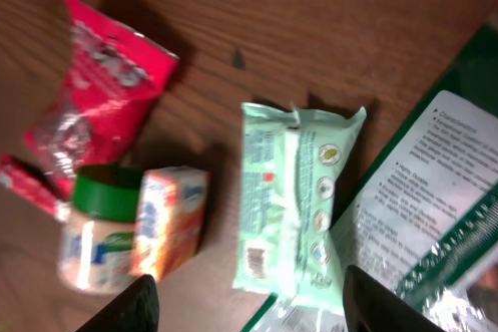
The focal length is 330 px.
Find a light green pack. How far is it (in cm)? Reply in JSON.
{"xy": [298, 141], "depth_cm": 19.6}
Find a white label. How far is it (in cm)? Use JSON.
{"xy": [460, 148], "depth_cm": 17.5}
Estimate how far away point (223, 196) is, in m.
0.251
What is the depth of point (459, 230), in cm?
17.7
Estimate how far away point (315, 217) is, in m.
0.194
